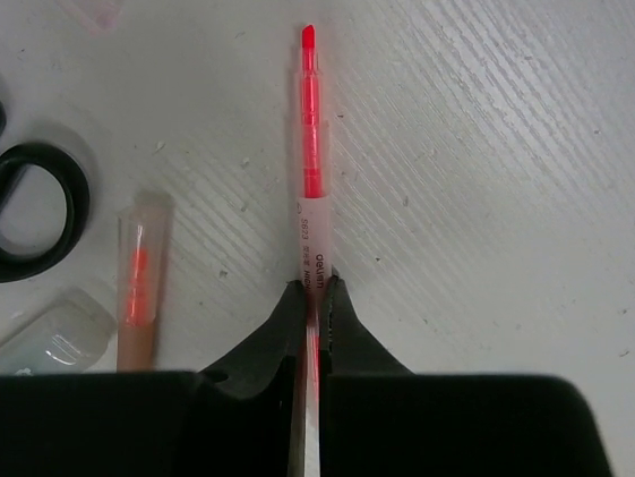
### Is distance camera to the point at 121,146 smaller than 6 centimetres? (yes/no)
no

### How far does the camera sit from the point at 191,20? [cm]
11.8 centimetres from the camera.

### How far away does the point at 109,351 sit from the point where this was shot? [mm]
The point at 109,351 sits about 163 millimetres away.

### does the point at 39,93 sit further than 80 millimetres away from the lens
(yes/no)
yes

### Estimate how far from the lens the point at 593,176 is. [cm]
The camera is 13.2 centimetres from the point at 593,176.

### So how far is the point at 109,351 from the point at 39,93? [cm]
I get 8.9 centimetres.

